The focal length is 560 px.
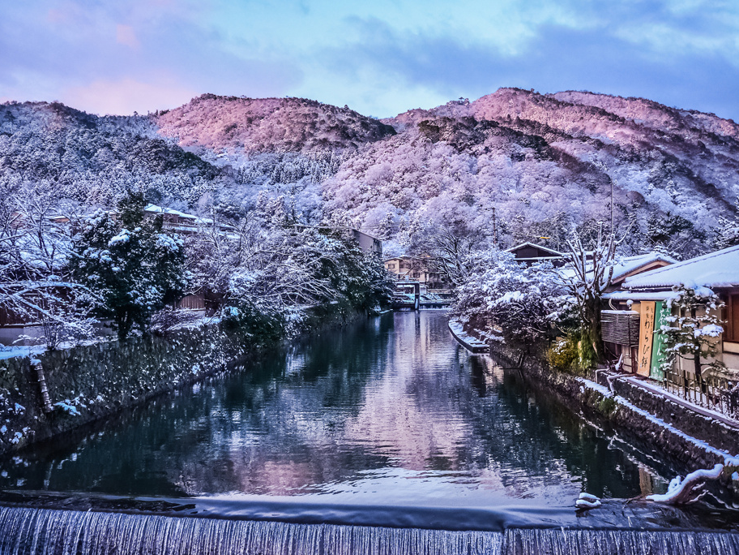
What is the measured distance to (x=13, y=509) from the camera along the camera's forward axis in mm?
8249

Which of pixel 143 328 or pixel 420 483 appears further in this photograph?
pixel 143 328

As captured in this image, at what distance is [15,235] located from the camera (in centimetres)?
1298

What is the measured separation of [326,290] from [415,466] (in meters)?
25.7

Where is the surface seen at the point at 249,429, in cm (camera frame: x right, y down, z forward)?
(-289, 368, 1360)

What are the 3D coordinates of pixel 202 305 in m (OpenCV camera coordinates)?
(-7.97, 1.34, 26.91)

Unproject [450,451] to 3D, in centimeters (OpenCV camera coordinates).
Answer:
(166, 354, 1137)

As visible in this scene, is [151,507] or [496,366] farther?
[496,366]

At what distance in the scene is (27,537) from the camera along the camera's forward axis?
7997 mm

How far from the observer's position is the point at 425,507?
8198 mm

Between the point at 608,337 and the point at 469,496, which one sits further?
the point at 608,337

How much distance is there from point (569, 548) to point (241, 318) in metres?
19.0

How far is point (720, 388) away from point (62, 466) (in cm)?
1214

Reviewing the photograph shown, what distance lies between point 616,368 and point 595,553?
8.84m

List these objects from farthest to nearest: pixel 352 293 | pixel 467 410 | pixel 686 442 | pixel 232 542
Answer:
pixel 352 293, pixel 467 410, pixel 686 442, pixel 232 542

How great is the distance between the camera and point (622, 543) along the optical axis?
22.5 feet

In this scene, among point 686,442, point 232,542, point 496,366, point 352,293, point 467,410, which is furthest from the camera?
point 352,293

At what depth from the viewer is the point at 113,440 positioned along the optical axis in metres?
12.7

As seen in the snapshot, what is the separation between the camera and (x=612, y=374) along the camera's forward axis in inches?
554

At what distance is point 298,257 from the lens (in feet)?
106

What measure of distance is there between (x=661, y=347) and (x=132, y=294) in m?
13.8

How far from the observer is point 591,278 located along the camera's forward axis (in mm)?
17095

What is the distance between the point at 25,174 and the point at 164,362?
175ft
